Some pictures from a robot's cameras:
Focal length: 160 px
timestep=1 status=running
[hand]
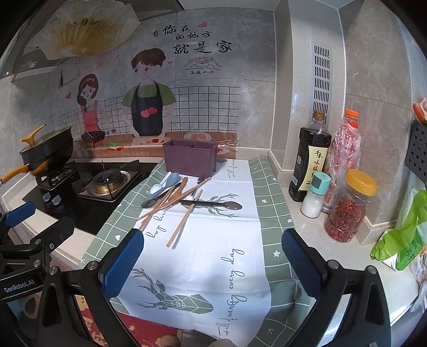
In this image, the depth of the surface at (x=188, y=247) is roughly 314 mm.
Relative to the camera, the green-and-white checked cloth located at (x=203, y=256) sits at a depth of 295 mm.
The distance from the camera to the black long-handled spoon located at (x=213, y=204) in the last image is 430 mm.
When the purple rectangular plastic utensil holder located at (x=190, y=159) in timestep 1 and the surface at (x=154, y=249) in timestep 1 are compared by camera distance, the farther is the purple rectangular plastic utensil holder located at (x=190, y=159) in timestep 1.
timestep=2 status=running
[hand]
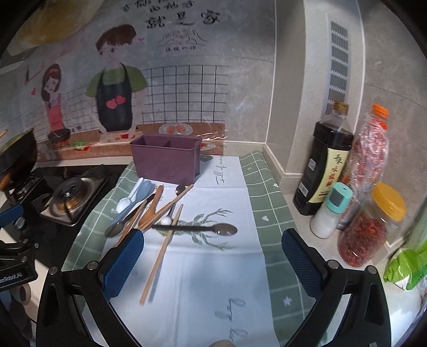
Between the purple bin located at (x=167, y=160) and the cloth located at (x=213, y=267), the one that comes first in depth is the cloth.
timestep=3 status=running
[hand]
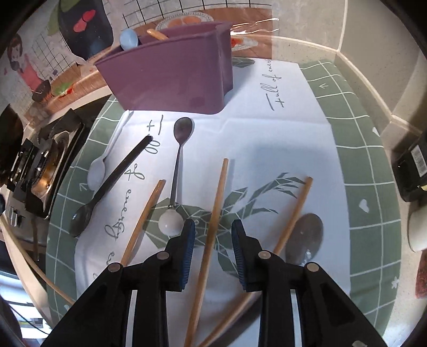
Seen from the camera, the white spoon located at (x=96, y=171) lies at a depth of 182 mm.
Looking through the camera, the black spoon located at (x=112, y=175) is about 176 mm away.
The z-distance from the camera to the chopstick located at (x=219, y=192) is 149 mm.
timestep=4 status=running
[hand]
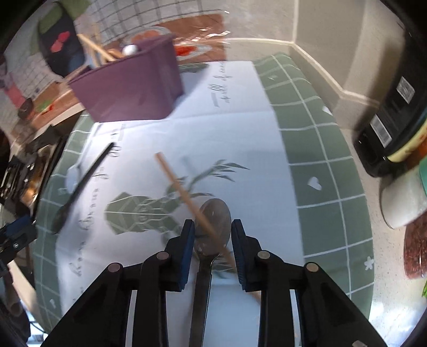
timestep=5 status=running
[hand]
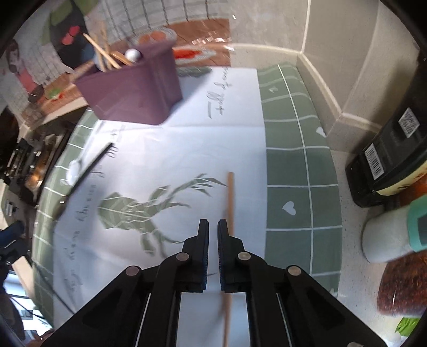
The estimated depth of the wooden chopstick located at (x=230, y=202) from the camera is 166 mm.
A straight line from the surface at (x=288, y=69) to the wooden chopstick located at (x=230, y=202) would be 268 mm long.
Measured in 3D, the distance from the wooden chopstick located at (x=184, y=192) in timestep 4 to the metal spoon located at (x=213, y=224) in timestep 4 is 49 mm.
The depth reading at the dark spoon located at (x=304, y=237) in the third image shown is 120 mm.
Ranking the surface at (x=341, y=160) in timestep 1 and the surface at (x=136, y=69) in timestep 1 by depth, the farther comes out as the surface at (x=136, y=69) in timestep 1.
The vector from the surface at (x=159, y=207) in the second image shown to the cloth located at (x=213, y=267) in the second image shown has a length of 189 mm.
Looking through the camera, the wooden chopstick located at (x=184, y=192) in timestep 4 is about 160 mm away.
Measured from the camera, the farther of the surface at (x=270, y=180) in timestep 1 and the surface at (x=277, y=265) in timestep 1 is the surface at (x=270, y=180) in timestep 1.
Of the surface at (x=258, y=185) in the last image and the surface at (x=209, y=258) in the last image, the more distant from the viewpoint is the surface at (x=258, y=185) in the last image.
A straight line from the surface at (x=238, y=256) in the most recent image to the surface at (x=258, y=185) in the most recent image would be 105 mm long.
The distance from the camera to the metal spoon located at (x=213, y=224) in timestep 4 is 128 mm.
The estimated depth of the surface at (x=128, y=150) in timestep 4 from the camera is 196 mm.
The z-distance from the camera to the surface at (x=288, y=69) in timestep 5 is 230 mm.
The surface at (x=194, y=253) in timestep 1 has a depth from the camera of 300 mm.
